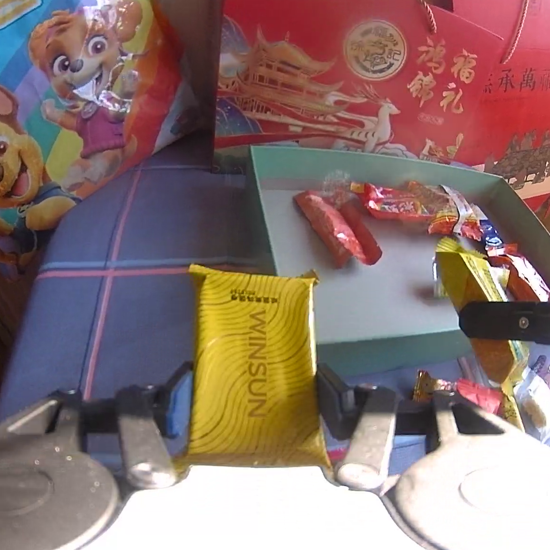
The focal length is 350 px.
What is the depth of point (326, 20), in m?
0.27
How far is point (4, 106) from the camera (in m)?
0.26
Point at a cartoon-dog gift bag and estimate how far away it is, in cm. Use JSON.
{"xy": [26, 91], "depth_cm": 26.0}
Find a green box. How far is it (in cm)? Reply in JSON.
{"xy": [379, 317], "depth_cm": 29.5}
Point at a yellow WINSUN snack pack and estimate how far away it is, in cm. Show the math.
Position in the image: (254, 388)
Opposite edges: (195, 364), (315, 370)
Size in pixels = √((315 - 195)² + (370 - 364)²) = 120 px
Physical size ≈ 5.0 cm
Depth = focal length · physical size / size in pixels = 350 · 5.0 / 120 = 14.6 cm
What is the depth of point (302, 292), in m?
0.16
